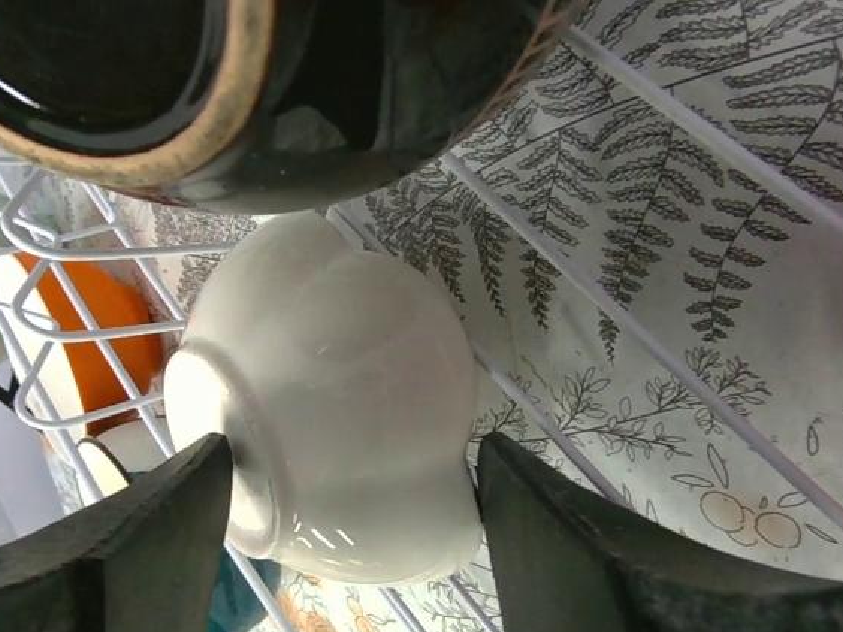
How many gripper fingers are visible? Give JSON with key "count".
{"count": 2}
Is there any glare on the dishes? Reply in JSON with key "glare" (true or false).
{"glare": true}
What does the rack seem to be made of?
The rack seems to be made of white-coated metal wire.
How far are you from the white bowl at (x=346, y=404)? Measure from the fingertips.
Around 2.2 cm
